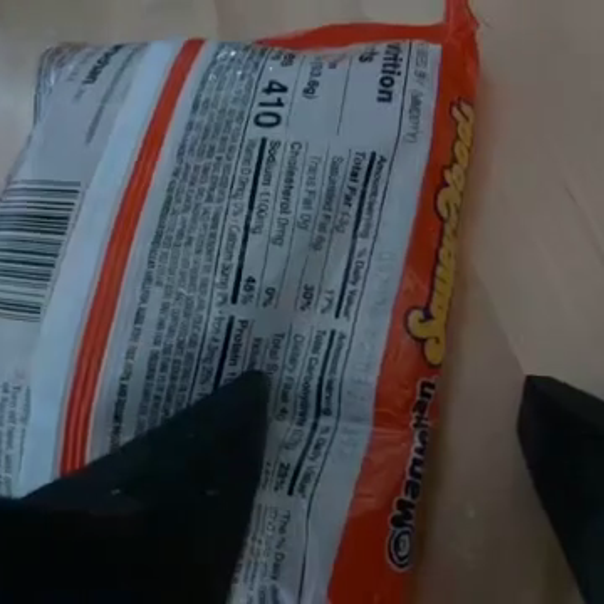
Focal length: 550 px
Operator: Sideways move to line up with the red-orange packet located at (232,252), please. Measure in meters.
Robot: That's 0.034 m to the left.
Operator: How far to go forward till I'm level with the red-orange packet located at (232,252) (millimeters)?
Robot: About 7 mm.
